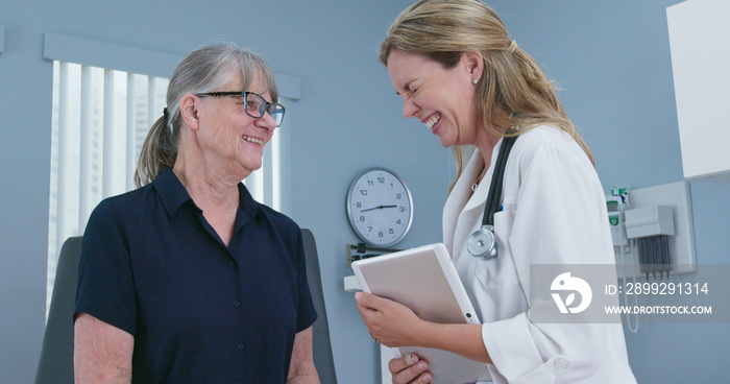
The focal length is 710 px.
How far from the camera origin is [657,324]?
109 inches

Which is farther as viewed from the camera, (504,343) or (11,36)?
(11,36)

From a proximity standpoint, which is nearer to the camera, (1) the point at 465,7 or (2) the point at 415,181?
(1) the point at 465,7

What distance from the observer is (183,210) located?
63.4 inches

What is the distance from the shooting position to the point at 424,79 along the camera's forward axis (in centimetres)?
154

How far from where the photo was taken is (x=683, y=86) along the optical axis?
2416 millimetres

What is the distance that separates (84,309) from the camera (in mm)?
1383

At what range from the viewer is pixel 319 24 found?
3916 millimetres

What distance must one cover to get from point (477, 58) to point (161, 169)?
0.82 m

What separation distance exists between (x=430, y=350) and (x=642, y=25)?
2.11 m

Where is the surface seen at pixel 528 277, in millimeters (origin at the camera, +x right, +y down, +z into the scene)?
(282, 147, 1234)

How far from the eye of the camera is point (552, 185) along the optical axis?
121cm

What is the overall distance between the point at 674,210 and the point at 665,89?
0.49 meters

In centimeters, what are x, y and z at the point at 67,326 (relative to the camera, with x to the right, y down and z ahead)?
(-70, 32, 169)

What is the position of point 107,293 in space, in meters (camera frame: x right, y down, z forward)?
(-0.51, 0.20, 1.41)

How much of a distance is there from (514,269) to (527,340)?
0.14m

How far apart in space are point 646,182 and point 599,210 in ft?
5.85

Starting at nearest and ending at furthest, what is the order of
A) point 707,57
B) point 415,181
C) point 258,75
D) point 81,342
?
point 81,342 < point 258,75 < point 707,57 < point 415,181

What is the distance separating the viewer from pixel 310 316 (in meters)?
1.78

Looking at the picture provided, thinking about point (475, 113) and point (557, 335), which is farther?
point (475, 113)

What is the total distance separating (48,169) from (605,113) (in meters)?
2.37

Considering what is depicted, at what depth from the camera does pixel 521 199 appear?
1.23 m

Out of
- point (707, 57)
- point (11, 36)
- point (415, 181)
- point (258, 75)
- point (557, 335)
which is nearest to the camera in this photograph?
point (557, 335)
